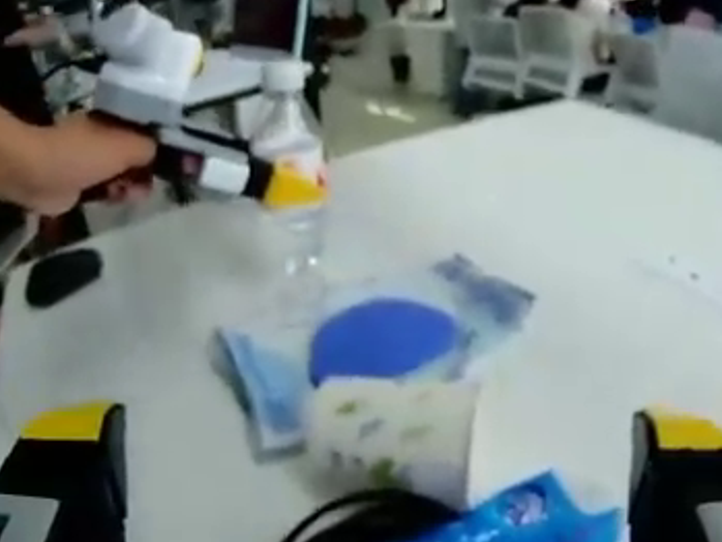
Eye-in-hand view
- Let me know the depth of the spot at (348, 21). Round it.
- 443cm.
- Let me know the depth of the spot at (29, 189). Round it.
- 21cm.
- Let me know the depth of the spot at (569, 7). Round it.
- 204cm.
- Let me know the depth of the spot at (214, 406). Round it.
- 28cm.
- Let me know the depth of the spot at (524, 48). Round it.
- 231cm.
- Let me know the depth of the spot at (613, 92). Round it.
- 215cm.
